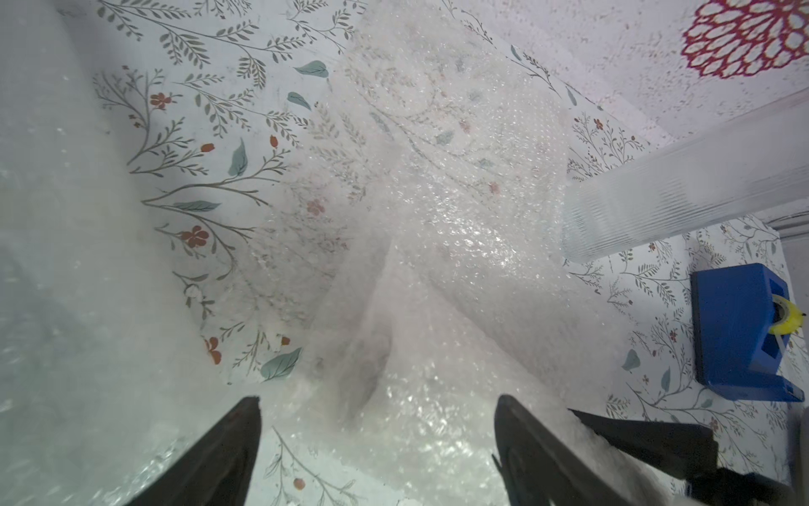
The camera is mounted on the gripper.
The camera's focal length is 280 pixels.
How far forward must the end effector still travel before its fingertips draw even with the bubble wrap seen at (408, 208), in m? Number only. 0.191
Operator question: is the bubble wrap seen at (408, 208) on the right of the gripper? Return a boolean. True
